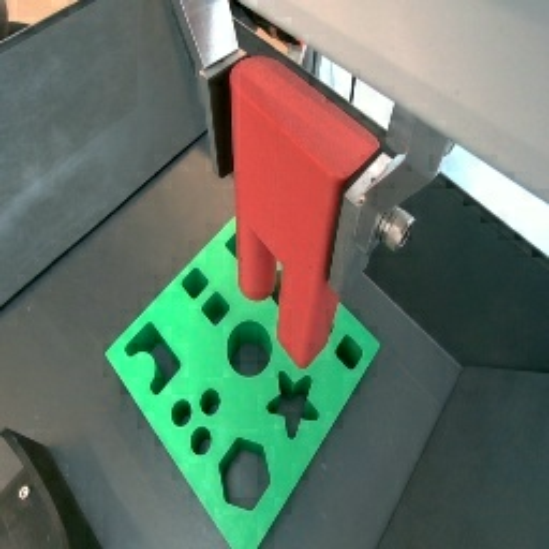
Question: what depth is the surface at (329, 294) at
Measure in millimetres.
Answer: about 148 mm

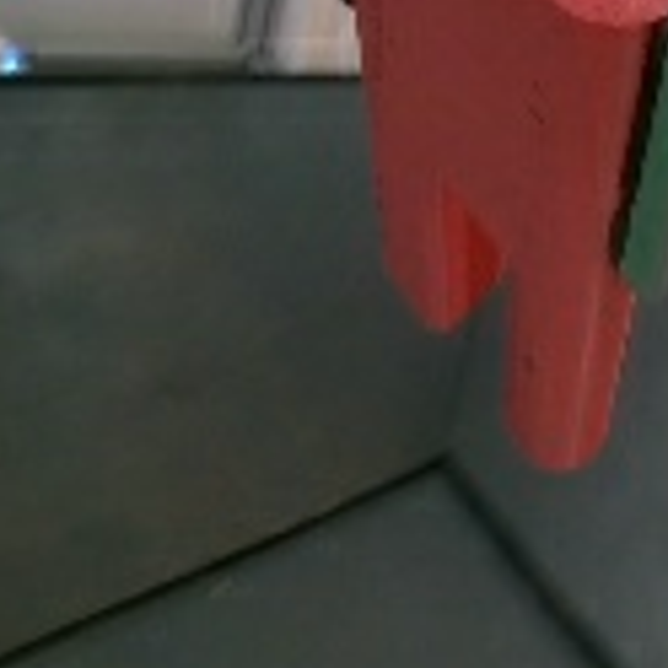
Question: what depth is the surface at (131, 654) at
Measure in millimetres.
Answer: about 454 mm

